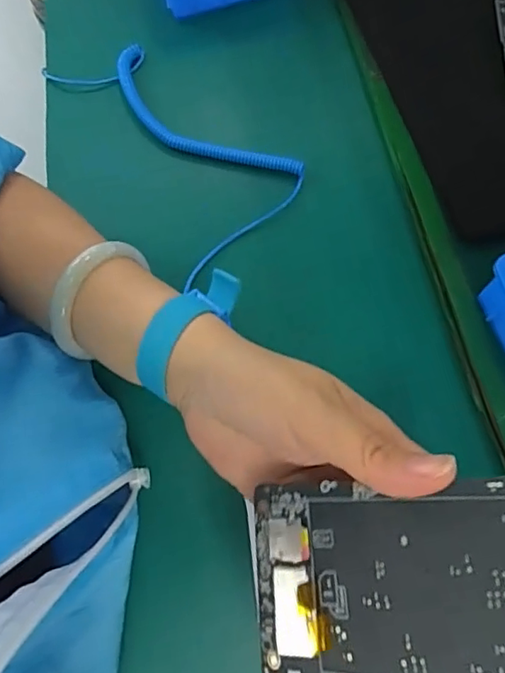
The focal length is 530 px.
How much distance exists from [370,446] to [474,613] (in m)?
0.065

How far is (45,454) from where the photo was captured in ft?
0.879

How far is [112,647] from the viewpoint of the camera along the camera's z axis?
30.2 cm

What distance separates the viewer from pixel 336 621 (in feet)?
0.757

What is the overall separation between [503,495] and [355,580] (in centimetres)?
6.6

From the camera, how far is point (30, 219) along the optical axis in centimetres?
30.8

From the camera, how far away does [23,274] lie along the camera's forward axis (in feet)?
1.021

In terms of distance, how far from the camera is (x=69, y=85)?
44.1cm

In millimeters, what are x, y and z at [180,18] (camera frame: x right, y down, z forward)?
(-75, -329, 478)

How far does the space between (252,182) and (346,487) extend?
389 millimetres

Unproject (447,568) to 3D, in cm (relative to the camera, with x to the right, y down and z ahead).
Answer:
(7.1, 8.0, 21.9)

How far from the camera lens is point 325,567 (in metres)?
0.235

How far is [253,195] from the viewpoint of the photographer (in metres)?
0.556

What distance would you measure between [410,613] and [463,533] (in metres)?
0.035

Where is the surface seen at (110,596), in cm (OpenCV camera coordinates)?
(-7.6, 12.8, 30.6)

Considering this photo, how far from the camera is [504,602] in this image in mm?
211

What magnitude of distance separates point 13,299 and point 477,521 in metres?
0.268
